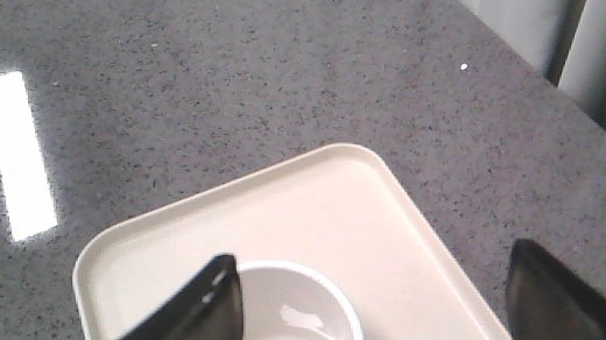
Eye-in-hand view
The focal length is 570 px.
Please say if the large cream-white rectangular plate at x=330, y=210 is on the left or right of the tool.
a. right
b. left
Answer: b.
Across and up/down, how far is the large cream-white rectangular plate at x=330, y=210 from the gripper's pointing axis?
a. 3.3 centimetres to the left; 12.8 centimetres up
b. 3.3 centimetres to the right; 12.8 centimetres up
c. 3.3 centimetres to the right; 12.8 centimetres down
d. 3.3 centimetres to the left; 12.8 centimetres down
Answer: d.
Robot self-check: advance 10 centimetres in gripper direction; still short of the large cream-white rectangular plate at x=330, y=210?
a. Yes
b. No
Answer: a.
